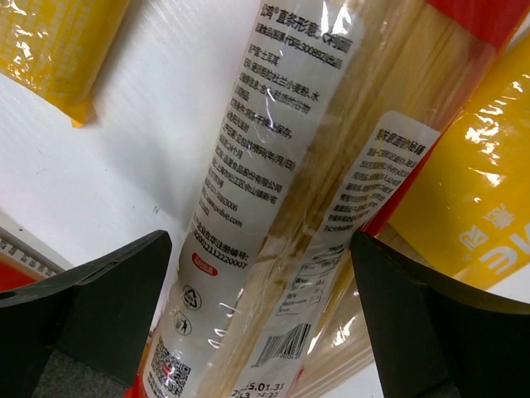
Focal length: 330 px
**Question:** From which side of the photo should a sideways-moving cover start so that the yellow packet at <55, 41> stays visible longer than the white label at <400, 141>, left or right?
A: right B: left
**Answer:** A

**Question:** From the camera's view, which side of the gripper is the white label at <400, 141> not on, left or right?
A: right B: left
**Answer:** B

